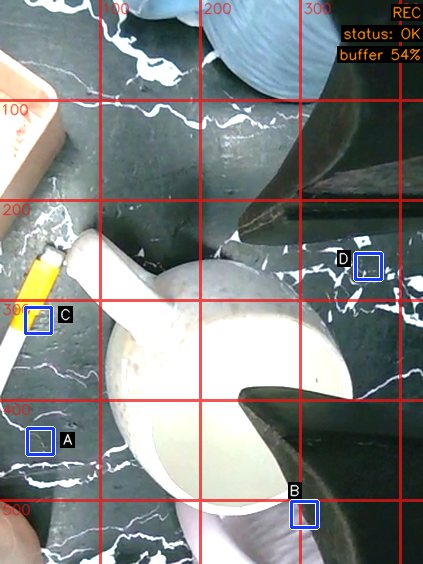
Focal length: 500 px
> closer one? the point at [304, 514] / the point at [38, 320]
point at [304, 514]
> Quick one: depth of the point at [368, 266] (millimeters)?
273
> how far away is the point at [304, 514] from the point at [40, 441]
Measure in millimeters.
189
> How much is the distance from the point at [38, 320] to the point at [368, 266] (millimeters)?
176
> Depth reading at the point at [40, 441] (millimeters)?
245
